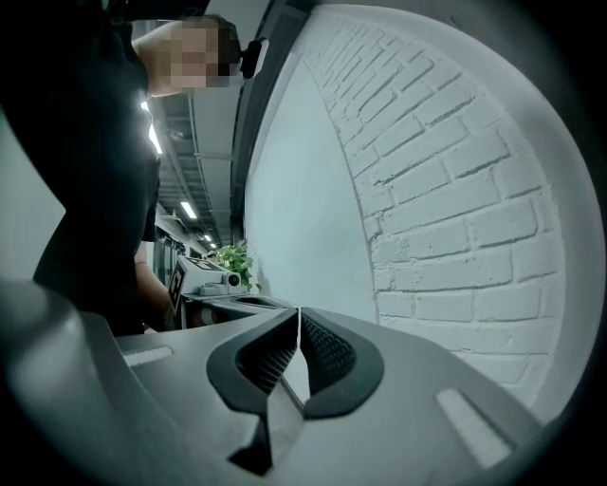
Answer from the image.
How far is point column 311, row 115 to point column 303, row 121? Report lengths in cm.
7.9
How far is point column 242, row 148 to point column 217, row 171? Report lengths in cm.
78.7
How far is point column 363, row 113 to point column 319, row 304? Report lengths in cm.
71.3
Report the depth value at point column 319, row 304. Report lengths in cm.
58.3
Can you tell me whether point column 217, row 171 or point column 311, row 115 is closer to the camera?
point column 311, row 115
